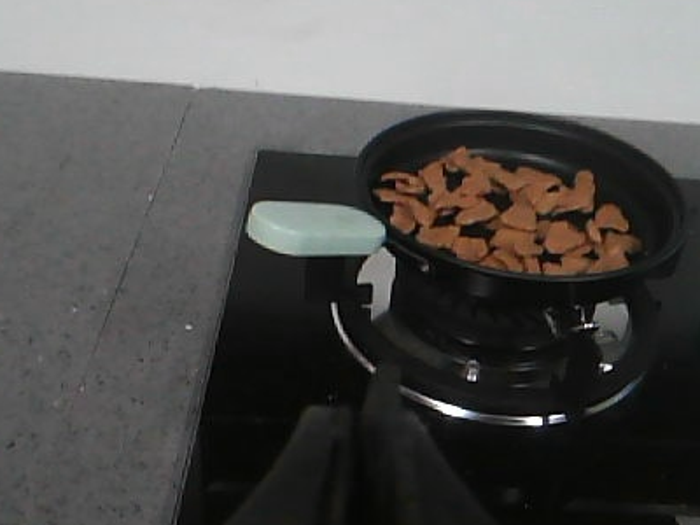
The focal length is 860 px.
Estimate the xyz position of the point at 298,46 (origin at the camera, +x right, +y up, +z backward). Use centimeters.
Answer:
(-4.1, 17.1, -68.4)

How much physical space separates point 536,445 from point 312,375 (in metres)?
0.115

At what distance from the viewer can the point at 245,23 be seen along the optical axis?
0.674 metres

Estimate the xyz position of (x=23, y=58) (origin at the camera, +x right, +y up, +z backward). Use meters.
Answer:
(-0.259, 0.162, -0.695)

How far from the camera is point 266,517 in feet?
0.293

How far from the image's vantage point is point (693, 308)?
49.9cm

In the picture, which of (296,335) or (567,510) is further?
(296,335)

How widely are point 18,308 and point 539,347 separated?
0.909ft

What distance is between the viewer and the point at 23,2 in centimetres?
66.7

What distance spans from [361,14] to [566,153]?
0.247 meters

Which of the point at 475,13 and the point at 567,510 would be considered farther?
the point at 475,13

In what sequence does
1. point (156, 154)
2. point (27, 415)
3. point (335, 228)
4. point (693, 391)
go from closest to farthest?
point (335, 228) → point (27, 415) → point (693, 391) → point (156, 154)

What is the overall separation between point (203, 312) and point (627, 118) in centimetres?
41.9

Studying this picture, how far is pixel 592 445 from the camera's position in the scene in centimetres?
40.7

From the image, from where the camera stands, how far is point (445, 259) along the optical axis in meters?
0.374

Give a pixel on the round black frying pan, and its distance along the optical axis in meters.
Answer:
(522,193), 0.452 meters

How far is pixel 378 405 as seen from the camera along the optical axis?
0.126 m

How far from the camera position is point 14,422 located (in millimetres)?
404
